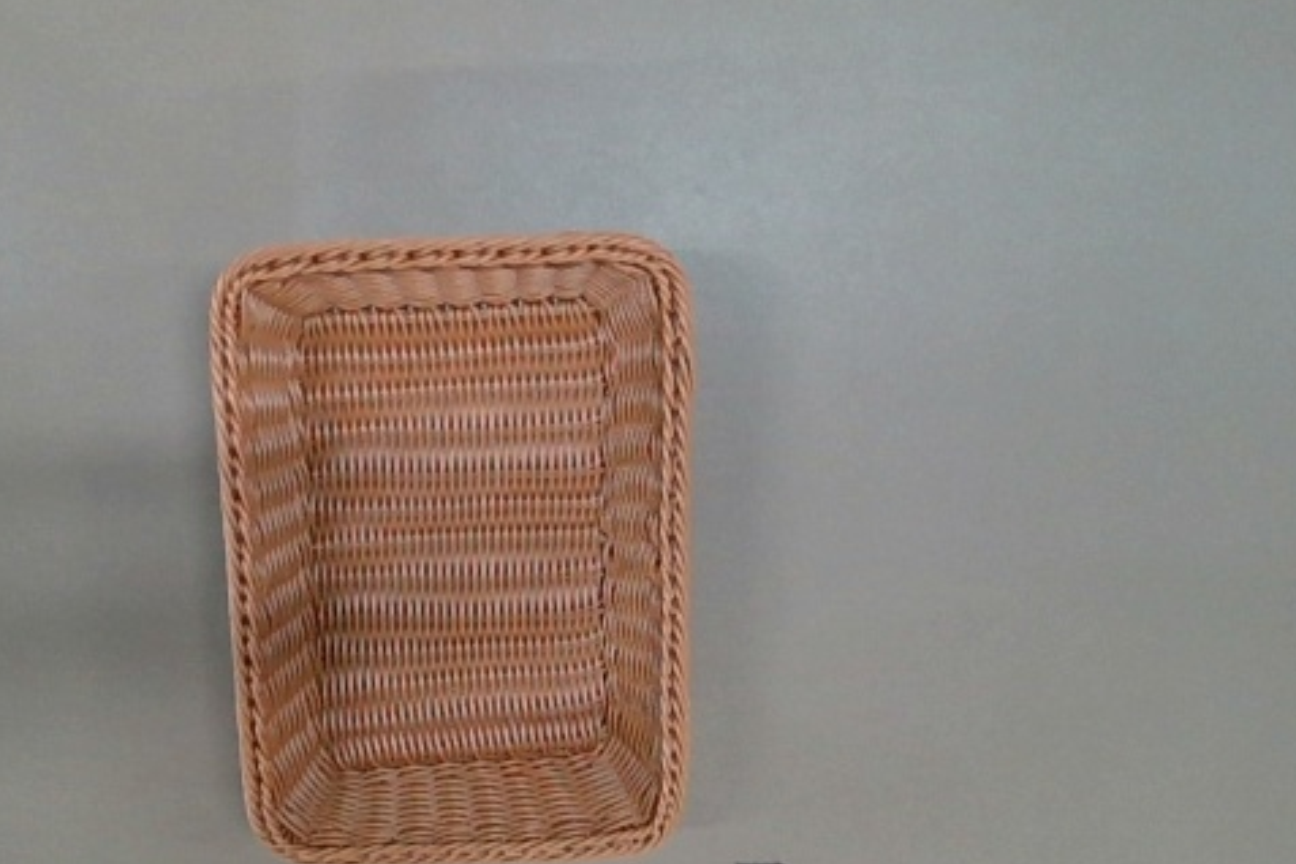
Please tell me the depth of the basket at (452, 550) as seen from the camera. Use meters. Roughly 0.618 m.
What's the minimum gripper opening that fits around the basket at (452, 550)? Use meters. Roughly 0.246 m.
